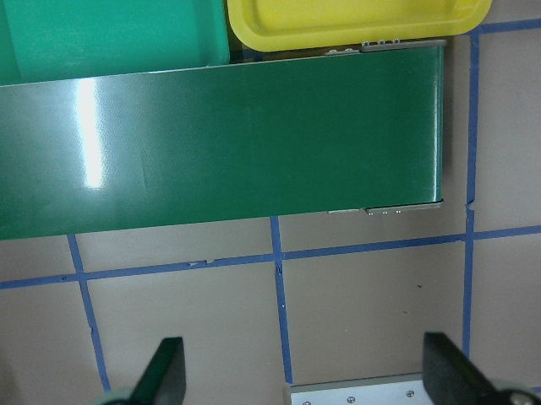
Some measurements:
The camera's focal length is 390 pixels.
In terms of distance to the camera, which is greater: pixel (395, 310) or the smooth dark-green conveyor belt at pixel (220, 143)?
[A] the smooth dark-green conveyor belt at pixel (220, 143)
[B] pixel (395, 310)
[B] pixel (395, 310)
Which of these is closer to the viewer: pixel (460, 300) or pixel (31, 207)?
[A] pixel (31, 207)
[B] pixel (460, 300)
[A] pixel (31, 207)
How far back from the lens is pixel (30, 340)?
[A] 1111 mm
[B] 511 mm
[B] 511 mm
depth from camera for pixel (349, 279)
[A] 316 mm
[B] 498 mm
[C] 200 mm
[B] 498 mm
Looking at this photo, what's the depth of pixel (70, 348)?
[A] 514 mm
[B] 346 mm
[A] 514 mm
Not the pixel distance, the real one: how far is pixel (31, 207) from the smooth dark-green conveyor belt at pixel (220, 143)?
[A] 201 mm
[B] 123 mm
[A] 201 mm
